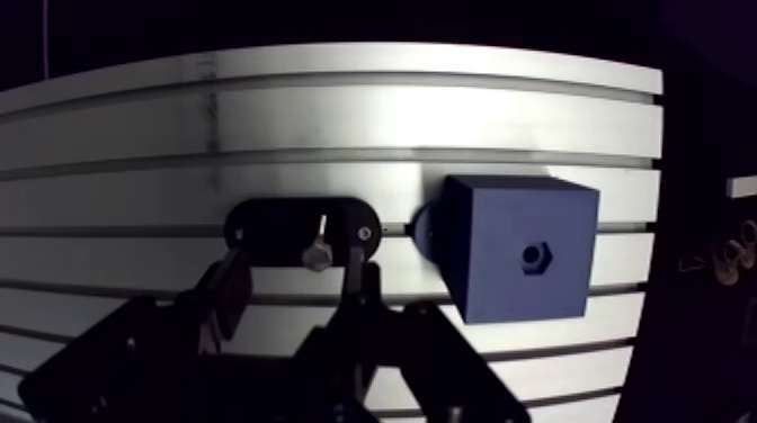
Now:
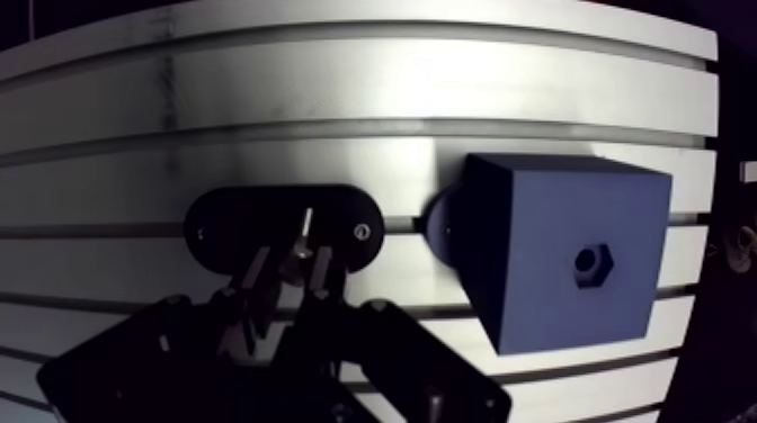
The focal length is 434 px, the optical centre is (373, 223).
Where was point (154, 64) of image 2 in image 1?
[201, 98]
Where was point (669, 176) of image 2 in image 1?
[597, 191]
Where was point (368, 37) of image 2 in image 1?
[372, 84]
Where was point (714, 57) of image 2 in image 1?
[660, 92]
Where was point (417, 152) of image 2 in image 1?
[407, 173]
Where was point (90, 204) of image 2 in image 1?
[142, 208]
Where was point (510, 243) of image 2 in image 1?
[472, 240]
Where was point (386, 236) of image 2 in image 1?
[383, 238]
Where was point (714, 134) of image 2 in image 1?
[658, 156]
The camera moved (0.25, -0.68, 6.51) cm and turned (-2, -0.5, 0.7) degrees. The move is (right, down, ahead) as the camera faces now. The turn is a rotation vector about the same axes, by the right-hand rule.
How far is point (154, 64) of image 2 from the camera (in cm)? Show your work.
Same point in image 1: (201, 98)
Lens distortion: too large to triangulate
Estimated depth ≈ 19.7 cm
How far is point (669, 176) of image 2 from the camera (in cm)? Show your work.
Same point in image 1: (597, 191)
Lens distortion: too large to triangulate
Estimated depth ≈ 14.4 cm
